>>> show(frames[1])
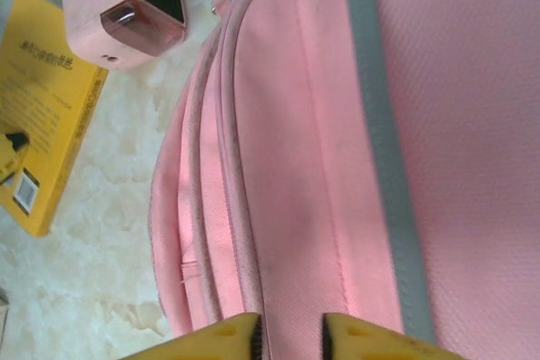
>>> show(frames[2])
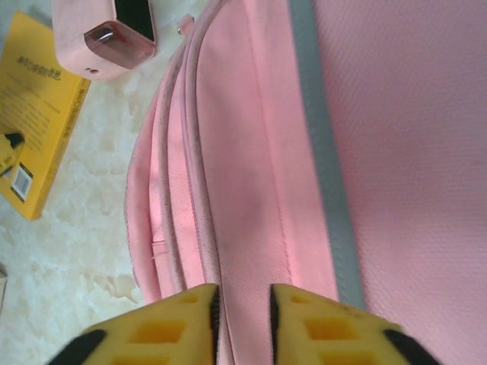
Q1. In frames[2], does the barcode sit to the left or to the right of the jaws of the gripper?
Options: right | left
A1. left

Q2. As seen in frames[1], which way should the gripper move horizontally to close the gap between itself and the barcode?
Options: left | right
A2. left

